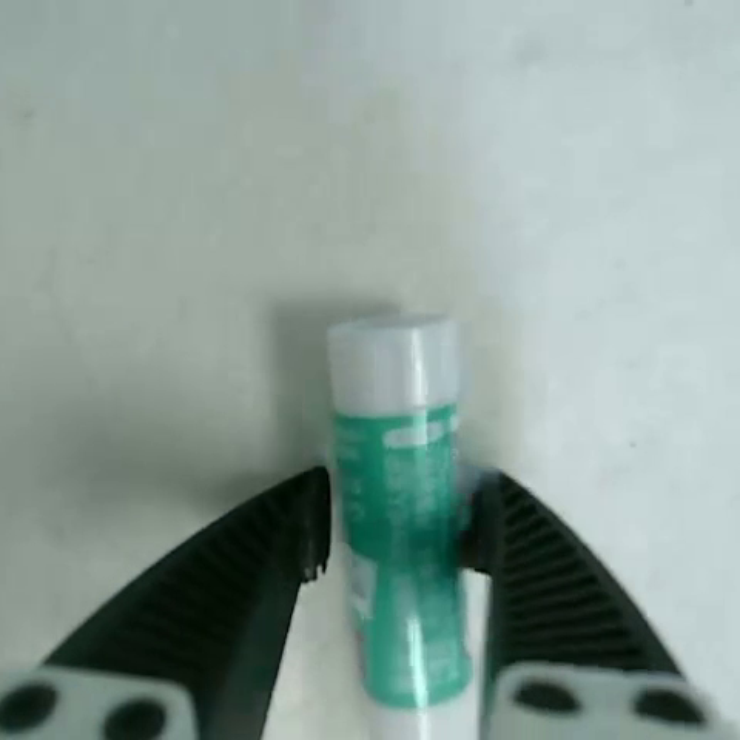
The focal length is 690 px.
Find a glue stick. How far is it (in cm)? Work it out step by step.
Pixel: (393, 363)
Opposite edges: (344, 532), (458, 525)
Size in pixels = √((458 − 344)² + (532 − 525)²) = 114 px
Physical size ≈ 2.2 cm
Distance = focal length × physical size / size in pixels = 690 × 2.2 / 114 = 13.3 cm
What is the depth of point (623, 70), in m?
0.132
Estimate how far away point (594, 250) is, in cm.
14.0
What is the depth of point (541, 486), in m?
0.151
